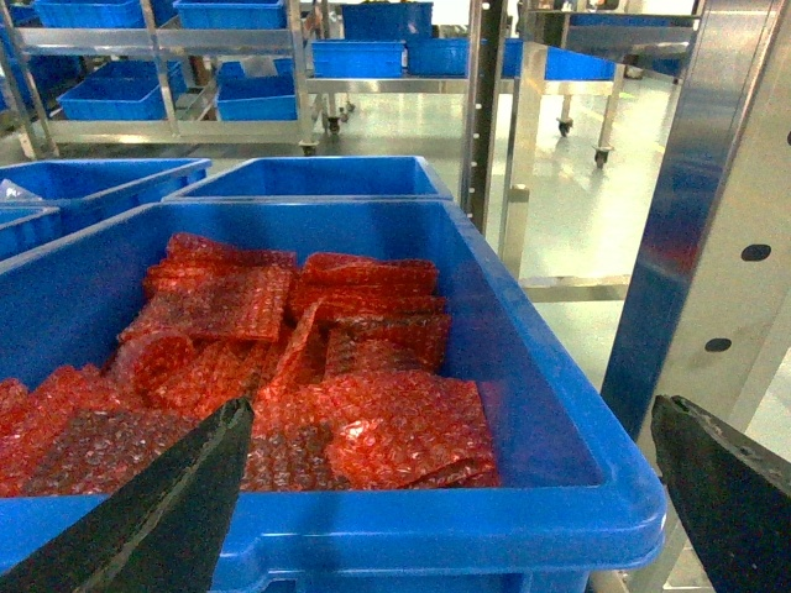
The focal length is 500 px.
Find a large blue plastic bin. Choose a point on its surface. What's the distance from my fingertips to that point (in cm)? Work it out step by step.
Where the fingertips would meet: pixel (447, 419), depth ≈ 10.1 cm
Large blue plastic bin: pixel (380, 169), depth ≈ 100.3 cm
Forward = object depth - fingertip depth = 100.3 - 10.1 = 90.2 cm
Right of the fingertips ≈ -5.5 cm
Down from the fingertips ≈ -30.1 cm
Distance = √(forward² + right² + down²) = √(90.2² + (-5.5)² + (-30.1)²) = 95.2 cm
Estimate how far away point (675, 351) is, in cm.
24.5
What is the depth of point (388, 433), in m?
0.27
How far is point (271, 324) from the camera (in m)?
0.42
